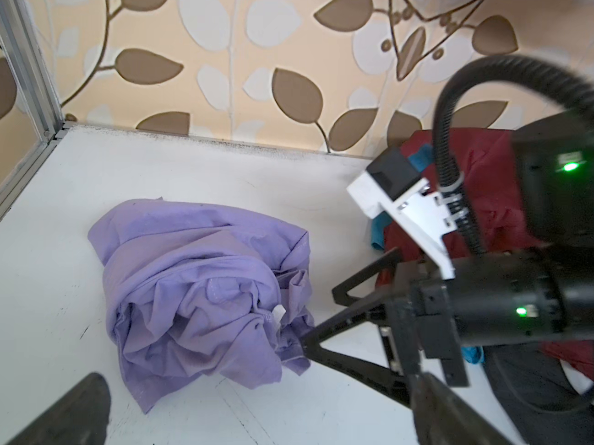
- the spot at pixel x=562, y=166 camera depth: 14.6 centimetres.
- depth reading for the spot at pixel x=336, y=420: 29.1 centimetres.
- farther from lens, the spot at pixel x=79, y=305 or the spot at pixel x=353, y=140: The spot at pixel x=353, y=140.
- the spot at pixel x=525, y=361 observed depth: 35.2 centimetres.
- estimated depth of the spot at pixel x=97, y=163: 42.7 centimetres.
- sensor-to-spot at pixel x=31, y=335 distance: 26.5 centimetres.
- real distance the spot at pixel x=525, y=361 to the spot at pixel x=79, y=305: 46.5 centimetres.
